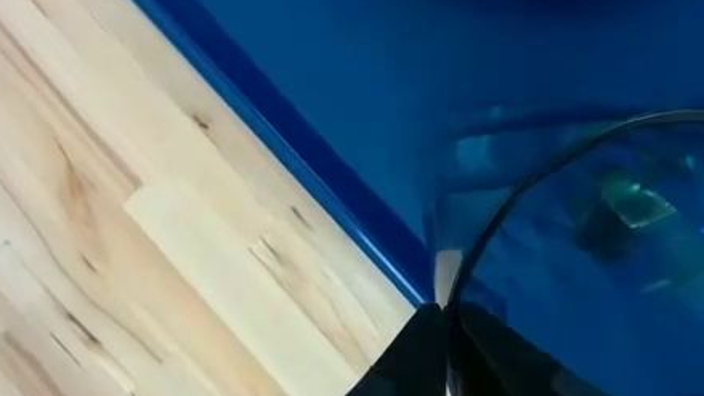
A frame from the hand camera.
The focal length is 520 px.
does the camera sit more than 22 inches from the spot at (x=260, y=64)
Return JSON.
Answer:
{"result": false}
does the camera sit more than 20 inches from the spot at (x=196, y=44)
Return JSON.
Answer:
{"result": false}
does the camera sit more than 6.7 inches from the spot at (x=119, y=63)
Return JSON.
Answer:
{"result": true}
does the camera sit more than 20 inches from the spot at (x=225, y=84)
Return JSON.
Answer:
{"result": false}
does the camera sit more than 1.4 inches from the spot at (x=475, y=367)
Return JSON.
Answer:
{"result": true}
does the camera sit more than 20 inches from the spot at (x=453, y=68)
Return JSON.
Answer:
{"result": false}
